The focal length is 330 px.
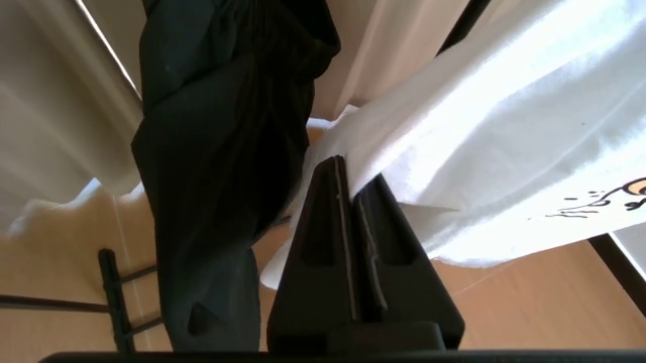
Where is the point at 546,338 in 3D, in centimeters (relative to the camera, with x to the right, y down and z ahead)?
(78.0, 54.4, 111.9)

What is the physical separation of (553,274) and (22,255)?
183.4 centimetres

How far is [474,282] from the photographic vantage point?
118.5 centimetres

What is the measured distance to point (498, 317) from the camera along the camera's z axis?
3.731 feet

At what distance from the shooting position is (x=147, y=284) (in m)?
1.053

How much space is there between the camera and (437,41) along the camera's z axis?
1.170 meters

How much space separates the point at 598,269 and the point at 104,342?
68.48 inches

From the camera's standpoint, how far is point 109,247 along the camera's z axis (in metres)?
1.082

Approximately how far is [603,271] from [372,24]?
4.140ft

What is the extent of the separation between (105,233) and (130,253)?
0.384ft

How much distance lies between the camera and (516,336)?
3.651 feet

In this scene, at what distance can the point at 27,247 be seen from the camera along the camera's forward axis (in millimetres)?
1040

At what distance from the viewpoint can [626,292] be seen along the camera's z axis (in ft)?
3.985

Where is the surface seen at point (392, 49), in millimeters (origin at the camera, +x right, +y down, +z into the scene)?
(240, -442, 1097)

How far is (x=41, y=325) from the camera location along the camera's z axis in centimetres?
97.4

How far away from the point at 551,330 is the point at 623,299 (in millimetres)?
328

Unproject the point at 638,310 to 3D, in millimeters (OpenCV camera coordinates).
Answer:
(1161, 472, 1189)

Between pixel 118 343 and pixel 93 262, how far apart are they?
272 millimetres
